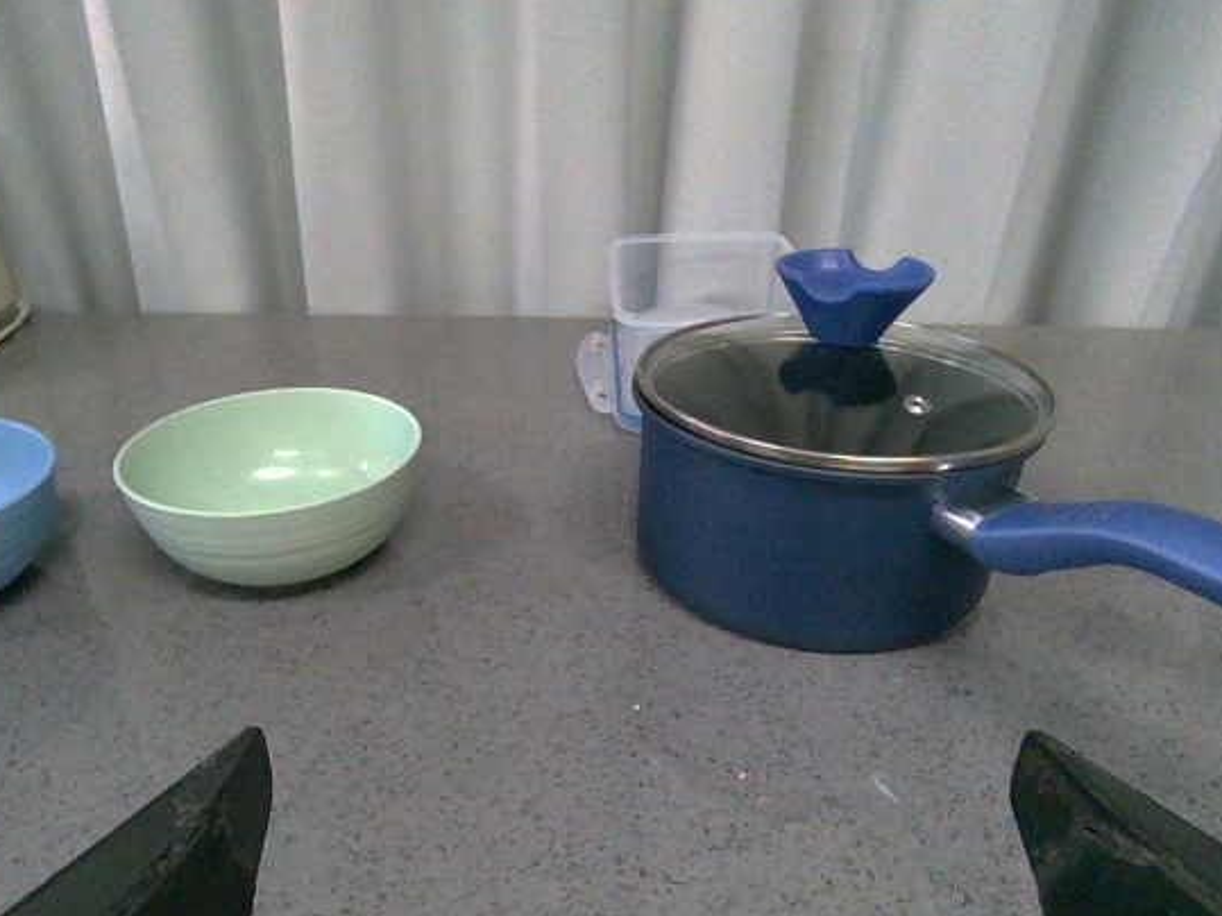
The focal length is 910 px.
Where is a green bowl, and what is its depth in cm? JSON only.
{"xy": [270, 481], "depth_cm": 46.7}
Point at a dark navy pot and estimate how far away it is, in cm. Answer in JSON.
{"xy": [844, 481], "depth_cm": 31.6}
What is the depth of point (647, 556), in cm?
41.2
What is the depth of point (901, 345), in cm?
39.5
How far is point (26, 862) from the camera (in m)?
0.28
